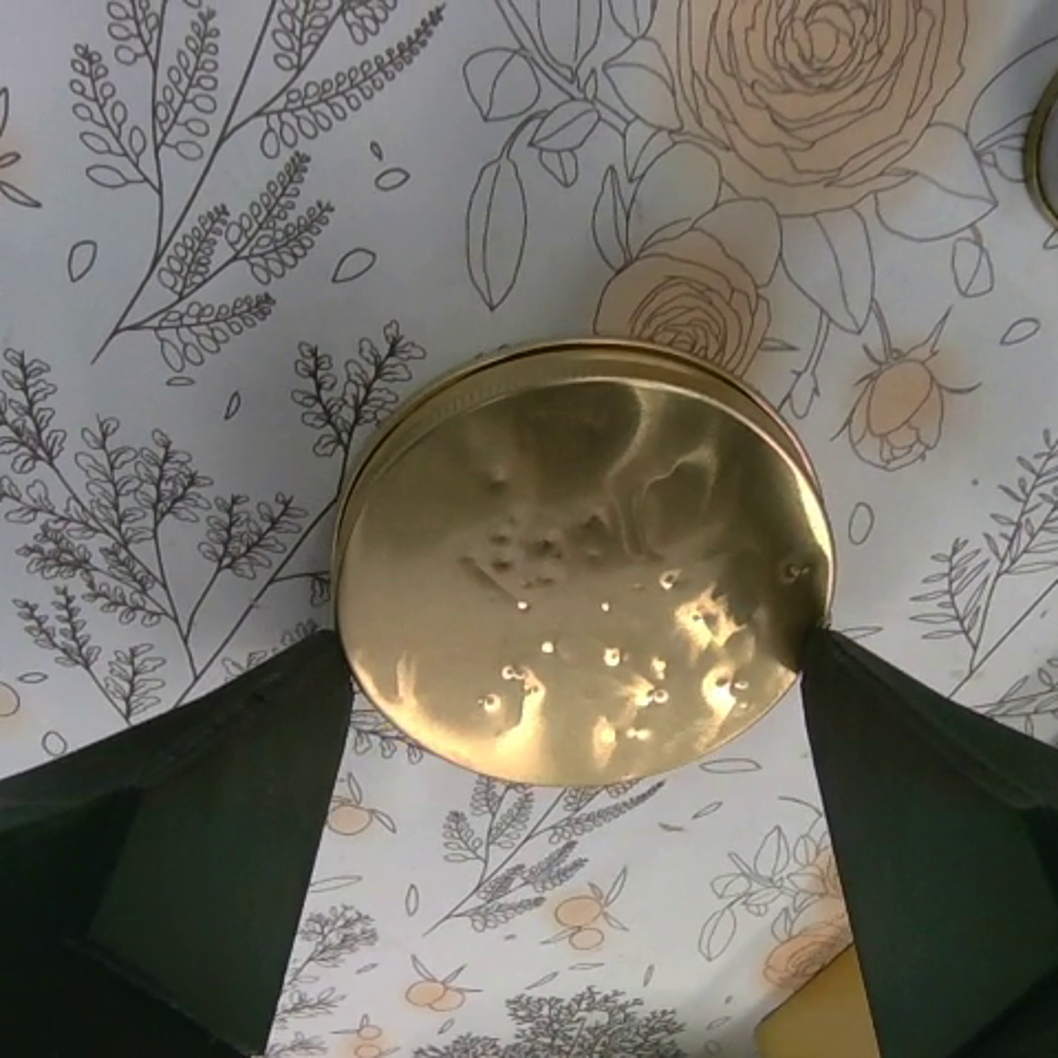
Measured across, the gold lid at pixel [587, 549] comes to 8 centimeters.
